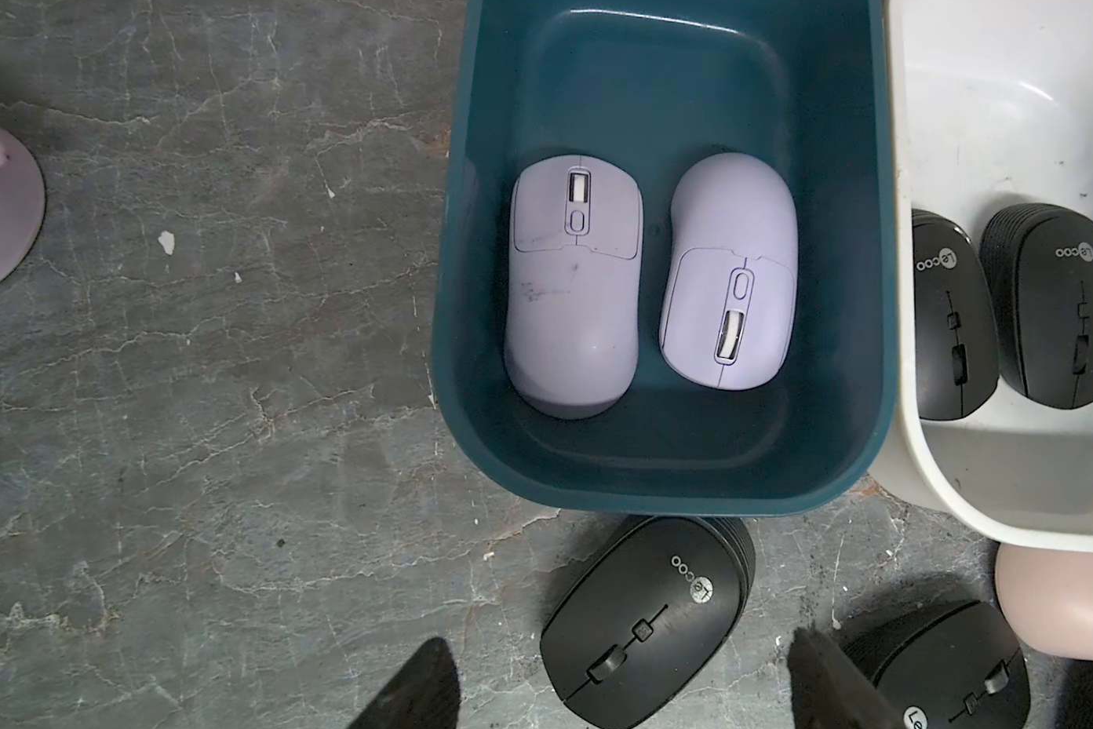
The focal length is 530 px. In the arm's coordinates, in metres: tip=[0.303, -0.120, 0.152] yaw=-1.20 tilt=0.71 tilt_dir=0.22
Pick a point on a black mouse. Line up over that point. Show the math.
Black mouse: pixel (645, 619)
Where the gripper would land: (589, 586)
Error right in the picture ≈ 0.021 m
Error up in the picture ≈ -0.011 m
Picture right, in the arm's axes = (cos(yaw), sin(yaw)) = (cos(-1.20), sin(-1.20)) = (0.362, -0.932)
Picture up, in the arm's axes = (-sin(yaw), cos(yaw)) = (0.932, 0.362)
Move = error right × picture right + error up × picture up = 0.021 × (0.362, -0.932) + (-0.011) × (0.932, 0.362) = (-0.003, -0.024) m
Goal = tip + move = (0.303, -0.120) + (-0.003, -0.024) = (0.300, -0.144) m
Length of the move = √((-0.003)² + (-0.024)²) = 0.024 m
Lined up before moving (within 0.02 m)? 0.024 ≥ 0.02, so no
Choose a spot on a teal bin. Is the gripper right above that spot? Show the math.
Teal bin: pixel (661, 47)
Where the gripper would land: (589, 586)
Error right in the picture ≈ 0.035 m
Error up in the picture ≈ 0.246 m
Picture right, in the arm's axes = (cos(yaw), sin(yaw)) = (cos(-1.20), sin(-1.20)) = (0.362, -0.932)
Picture up, in the arm's axes = (-sin(yaw), cos(yaw)) = (0.932, 0.362)
Move = error right × picture right + error up × picture up = 0.035 × (0.362, -0.932) + 0.246 × (0.932, 0.362) = (0.242, 0.056) m
Goal = tip + move = (0.303, -0.120) + (0.242, 0.056) = (0.545, -0.064) m
Length of the move = √(0.242² + 0.056²) = 0.248 m
Lined up (within 0.02 m)? 0.248 ≥ 0.02, so no
